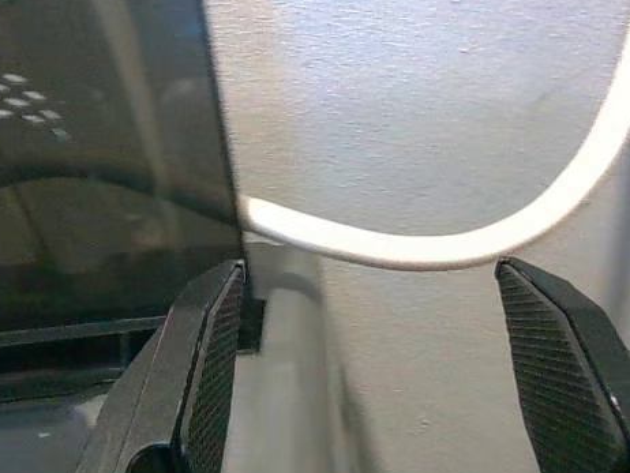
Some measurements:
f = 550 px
Input: the depth at the spot at 224,248, in cm?
Output: 25.6cm
Input: Give me the depth of the spot at 338,186. [cm]
Output: 43.1cm
Input: 28cm — is the spot at 27,8 closer than that to the camera? Return a boolean.
Output: true
Input: quick q: the spot at 180,105 under 10cm from the cam? Return a boolean.
Output: false
Input: Guess how far the spot at 482,196 is from the lens. [cm]
Output: 42.8cm
